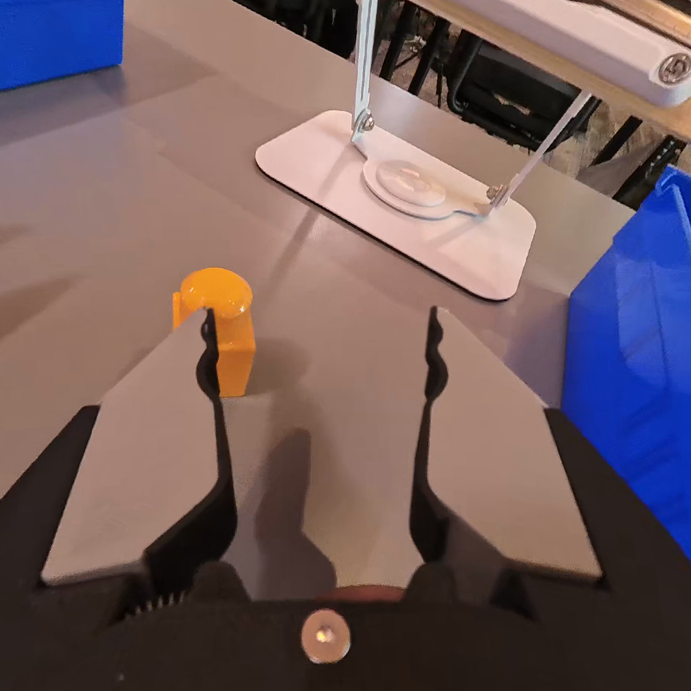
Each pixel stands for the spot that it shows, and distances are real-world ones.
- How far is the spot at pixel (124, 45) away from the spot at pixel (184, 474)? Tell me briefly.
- Approximately 45.6cm.
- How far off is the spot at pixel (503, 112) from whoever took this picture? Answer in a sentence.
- I'd estimate 167.0cm.
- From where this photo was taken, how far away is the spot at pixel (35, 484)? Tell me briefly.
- Roughly 6.9cm from the viewpoint.
